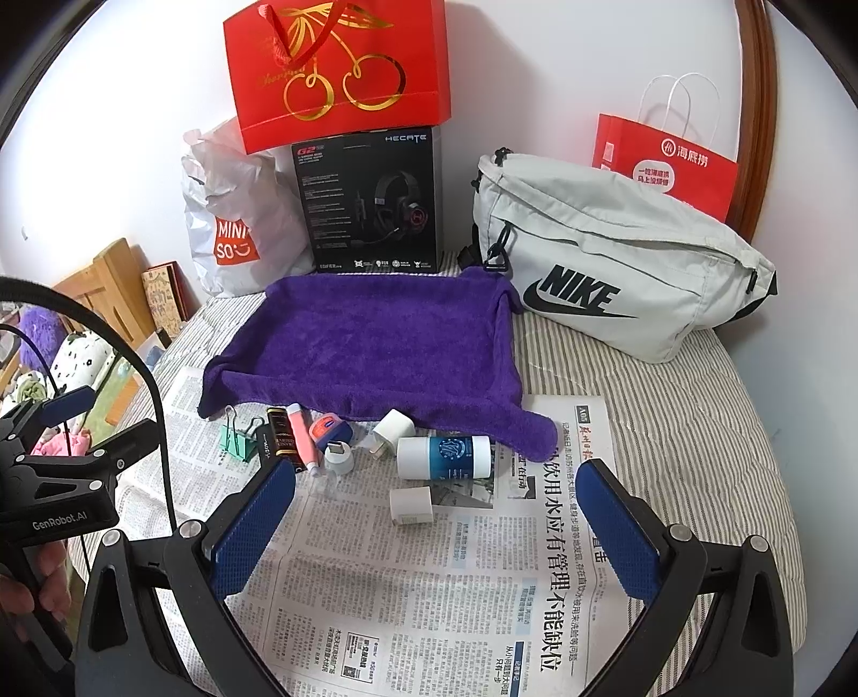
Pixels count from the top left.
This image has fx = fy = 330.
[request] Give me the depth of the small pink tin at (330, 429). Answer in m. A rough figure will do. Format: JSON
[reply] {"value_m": 0.29}
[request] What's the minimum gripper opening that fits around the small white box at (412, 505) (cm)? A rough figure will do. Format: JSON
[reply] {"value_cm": 3}
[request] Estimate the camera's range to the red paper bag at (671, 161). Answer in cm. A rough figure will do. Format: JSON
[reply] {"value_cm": 31}
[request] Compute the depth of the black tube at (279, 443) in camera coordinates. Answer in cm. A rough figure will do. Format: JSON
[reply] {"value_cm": 28}
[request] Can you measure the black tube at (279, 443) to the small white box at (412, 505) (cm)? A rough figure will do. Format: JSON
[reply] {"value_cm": 14}
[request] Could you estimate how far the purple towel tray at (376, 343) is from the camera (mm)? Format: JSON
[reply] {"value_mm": 392}
